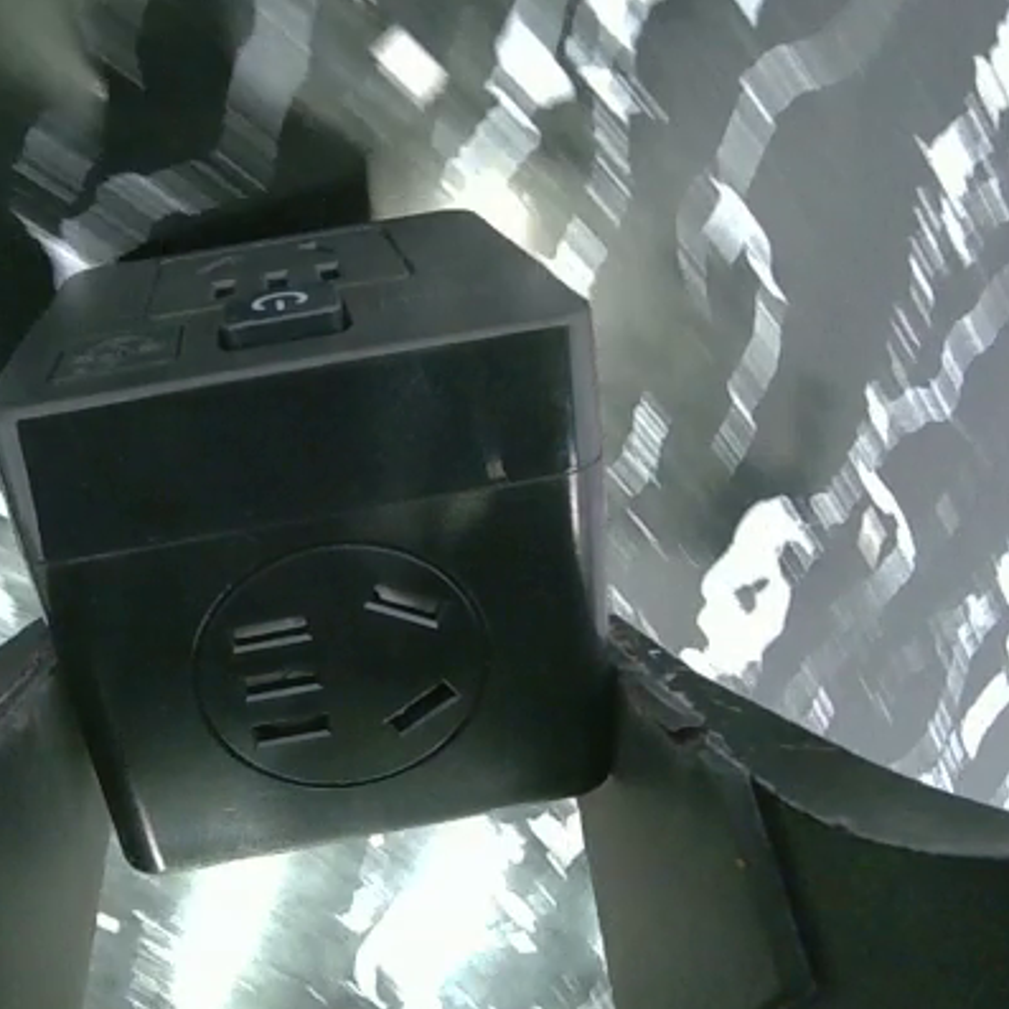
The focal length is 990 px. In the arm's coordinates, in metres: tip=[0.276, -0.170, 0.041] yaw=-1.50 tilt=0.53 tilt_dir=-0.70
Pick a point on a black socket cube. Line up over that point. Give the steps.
Black socket cube: pixel (298, 463)
Spot straight below the gripper: (354, 620)
Offset right in the image ≈ -0.018 m
Offset up in the image ≈ 0.043 m
Image right, in the arm's axes = (cos(yaw), sin(yaw)) = (cos(-1.50), sin(-1.50)) = (0.071, -0.997)
Image up, in the arm's axes = (-sin(yaw), cos(yaw)) = (0.997, 0.071)
Move = offset right × image right + offset up × image up = -0.018 × (0.071, -0.997) + 0.043 × (0.997, 0.071) = (0.042, 0.021) m
Goal = tip + move = (0.276, -0.170) + (0.042, 0.021) = (0.318, -0.149) m
Distance to move = √(0.042² + 0.021²) = 0.047 m
Lined up to begin with (within 0.02 m)? 0.047 ≥ 0.02, so no
